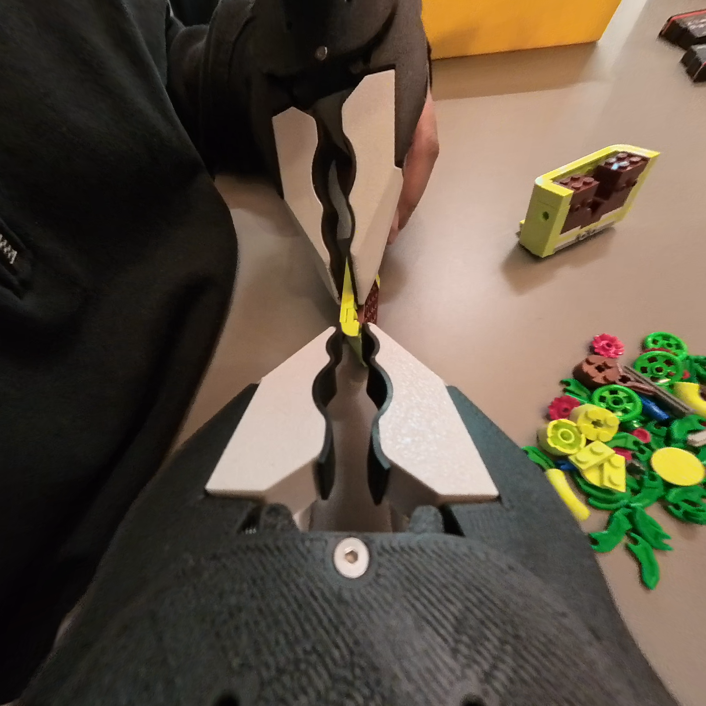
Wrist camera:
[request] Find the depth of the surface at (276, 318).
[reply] From where the picture was taken, the surface at (276, 318) is about 8.0 in away.
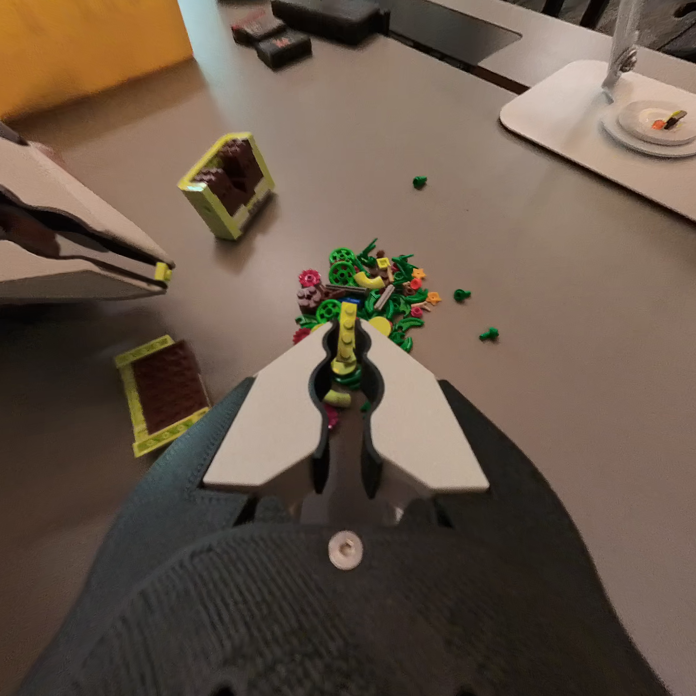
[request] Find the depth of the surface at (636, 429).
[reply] From where the picture was taken, the surface at (636, 429) is about 6.3 in away.
